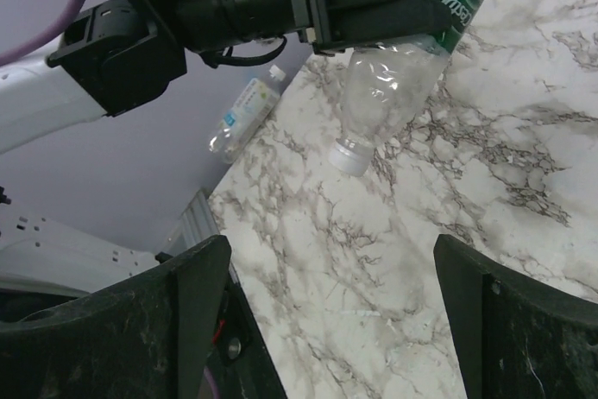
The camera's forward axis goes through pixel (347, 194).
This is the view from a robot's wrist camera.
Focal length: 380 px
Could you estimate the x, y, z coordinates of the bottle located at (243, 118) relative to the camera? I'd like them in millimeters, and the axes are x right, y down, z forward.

-195, -143, 706

